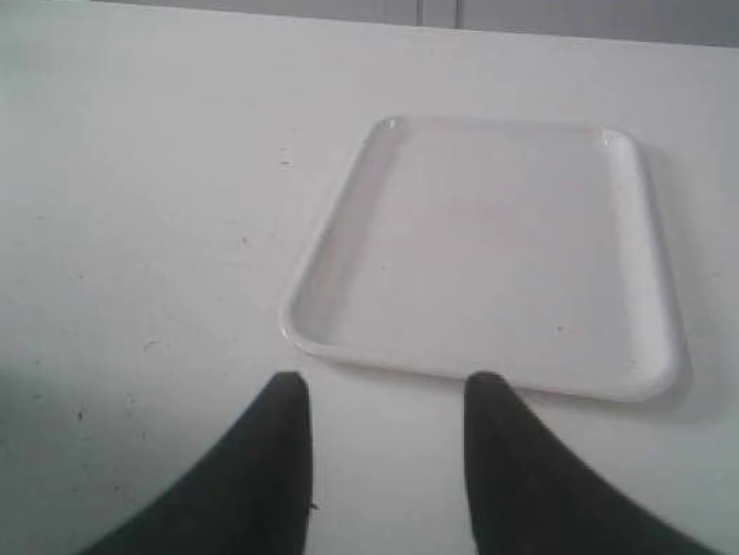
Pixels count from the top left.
<question>Is the spot at pixel (351, 188) nearer the camera than the white tray located at (486, 259) is? True or false?</question>
<answer>False</answer>
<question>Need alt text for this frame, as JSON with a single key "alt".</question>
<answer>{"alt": "Wrist camera view of an empty white tray on a white tabletop, with open dark gripper fingers in the foreground"}</answer>
<question>How far from the spot at pixel (422, 71) is the white tray located at (486, 259)?</question>
<answer>268 millimeters</answer>
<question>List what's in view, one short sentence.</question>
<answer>A shallow white tray on a white surface with small dark marks, and two dark gripper fingers at the bottom edge.</answer>
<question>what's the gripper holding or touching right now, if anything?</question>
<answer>nothing, it's empty</answer>
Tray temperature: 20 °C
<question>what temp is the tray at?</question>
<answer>20 °C</answer>
